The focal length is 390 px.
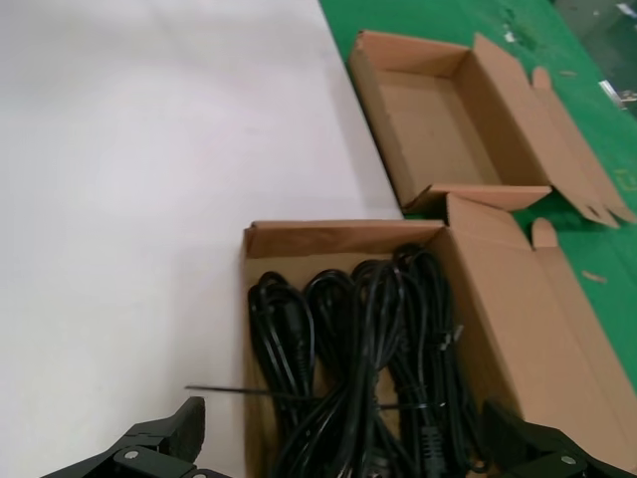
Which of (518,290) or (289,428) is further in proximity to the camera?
(518,290)

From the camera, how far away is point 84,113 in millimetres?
344

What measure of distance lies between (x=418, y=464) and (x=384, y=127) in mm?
329

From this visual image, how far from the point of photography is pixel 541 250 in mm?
467

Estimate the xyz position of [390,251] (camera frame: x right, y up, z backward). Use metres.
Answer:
(0.067, -0.009, -0.377)

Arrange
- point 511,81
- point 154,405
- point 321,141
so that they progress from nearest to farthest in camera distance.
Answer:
point 154,405
point 321,141
point 511,81

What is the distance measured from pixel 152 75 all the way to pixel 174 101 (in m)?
0.038

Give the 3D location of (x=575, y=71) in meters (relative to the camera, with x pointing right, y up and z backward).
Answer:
(0.483, 0.323, -0.730)

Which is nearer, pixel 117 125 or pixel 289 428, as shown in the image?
pixel 289 428

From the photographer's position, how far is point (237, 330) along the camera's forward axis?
29.8 cm

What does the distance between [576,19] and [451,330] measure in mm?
3476

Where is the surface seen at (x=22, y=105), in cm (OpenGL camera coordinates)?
(-25.3, 11.6, -32.7)

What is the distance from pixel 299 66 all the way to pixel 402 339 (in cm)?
34.9

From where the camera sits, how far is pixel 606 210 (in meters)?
0.541

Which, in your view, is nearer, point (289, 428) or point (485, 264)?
point (289, 428)

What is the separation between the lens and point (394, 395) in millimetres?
313

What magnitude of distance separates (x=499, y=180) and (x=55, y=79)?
50.6 centimetres

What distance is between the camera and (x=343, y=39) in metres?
0.541

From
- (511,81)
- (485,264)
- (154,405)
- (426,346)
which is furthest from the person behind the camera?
(511,81)

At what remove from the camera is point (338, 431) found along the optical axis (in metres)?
0.253

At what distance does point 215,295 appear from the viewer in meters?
0.306

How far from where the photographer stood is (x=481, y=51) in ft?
1.830

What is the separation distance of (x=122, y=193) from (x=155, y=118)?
9.2 cm
